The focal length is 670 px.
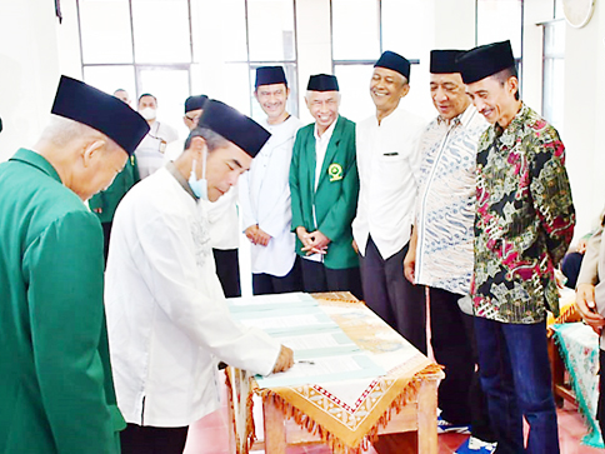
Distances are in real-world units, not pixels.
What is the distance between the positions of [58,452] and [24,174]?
55 cm

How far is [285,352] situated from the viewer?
1.91 m

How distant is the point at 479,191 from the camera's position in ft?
8.05

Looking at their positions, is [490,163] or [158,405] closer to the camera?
[158,405]

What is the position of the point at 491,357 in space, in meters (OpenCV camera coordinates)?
(0.73, 0.50, 2.55)

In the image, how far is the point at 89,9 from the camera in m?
11.9

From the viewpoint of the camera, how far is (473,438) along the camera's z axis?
282cm

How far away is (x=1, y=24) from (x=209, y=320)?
3568 mm

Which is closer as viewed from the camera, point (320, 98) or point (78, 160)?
point (78, 160)

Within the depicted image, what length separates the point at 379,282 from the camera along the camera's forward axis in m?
3.27

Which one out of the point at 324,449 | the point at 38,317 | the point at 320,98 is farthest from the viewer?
the point at 320,98

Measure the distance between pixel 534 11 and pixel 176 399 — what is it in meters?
12.1

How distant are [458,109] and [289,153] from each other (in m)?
1.25

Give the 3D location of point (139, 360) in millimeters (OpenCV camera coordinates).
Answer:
(-439, 361, 1818)

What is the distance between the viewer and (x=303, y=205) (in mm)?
3609

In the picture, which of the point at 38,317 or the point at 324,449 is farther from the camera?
the point at 324,449

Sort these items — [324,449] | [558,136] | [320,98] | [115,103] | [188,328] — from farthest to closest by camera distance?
[320,98]
[324,449]
[558,136]
[188,328]
[115,103]

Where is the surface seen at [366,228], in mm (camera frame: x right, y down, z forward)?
(317, 6, 3259)

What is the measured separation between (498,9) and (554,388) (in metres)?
10.9

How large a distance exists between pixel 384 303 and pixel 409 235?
369 millimetres

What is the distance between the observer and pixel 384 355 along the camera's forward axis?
6.61 feet

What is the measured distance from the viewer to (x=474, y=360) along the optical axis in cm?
309

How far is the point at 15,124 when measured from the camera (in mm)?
4576
